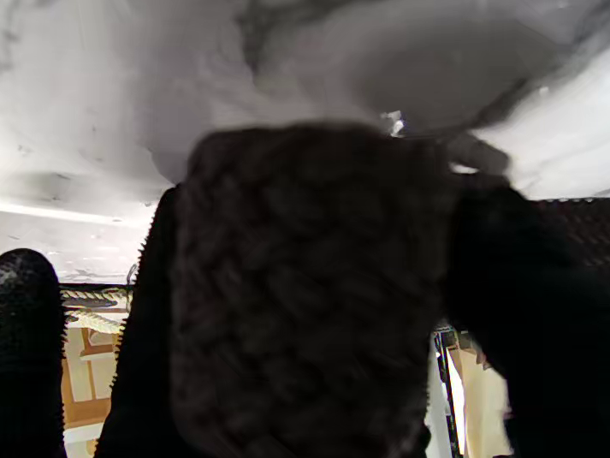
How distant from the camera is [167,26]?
0.212 feet

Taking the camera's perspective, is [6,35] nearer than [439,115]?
Yes

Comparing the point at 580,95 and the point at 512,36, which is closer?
the point at 512,36

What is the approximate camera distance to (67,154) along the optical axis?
9.5 centimetres

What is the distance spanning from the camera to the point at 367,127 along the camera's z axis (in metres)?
0.10

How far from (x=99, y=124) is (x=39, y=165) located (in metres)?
0.03

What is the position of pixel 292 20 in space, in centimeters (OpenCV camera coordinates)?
(-0.2, -2.9, 6.8)

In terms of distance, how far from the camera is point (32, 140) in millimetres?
87

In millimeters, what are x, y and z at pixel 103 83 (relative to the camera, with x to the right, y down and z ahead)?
(-33, -24, 74)

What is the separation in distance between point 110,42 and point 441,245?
5.8 centimetres

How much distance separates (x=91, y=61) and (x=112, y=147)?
3.0 cm

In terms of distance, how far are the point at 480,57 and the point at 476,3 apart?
0.047 ft

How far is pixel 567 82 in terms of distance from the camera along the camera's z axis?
0.319ft

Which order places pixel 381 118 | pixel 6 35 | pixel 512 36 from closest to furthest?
1. pixel 6 35
2. pixel 512 36
3. pixel 381 118

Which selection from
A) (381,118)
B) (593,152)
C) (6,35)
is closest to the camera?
(6,35)

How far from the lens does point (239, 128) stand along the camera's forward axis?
0.10 m

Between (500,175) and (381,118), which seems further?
(500,175)

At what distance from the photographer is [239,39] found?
0.230ft

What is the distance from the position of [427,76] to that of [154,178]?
0.214ft

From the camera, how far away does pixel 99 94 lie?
0.08m

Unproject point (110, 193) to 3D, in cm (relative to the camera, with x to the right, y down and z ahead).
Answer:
(-5.2, -0.9, 12.0)

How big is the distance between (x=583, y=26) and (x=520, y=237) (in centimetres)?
3.5

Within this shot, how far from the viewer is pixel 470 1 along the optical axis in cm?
7.1
